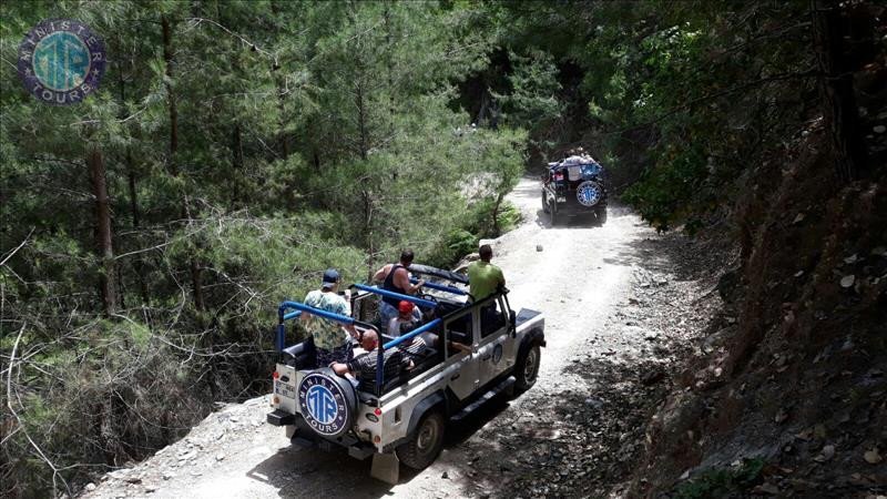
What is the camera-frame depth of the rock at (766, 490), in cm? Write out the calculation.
Edge pixels: (749, 493), (780, 492)
Physical span across the view ≈ 20.0 cm
Span in pixels = √((780 − 749)² + (493 − 492)²) = 31 px
Focal length ≈ 690 px
Depth = focal length × physical span / span in pixels = 690 × 20.0 / 31 = 445.2 cm
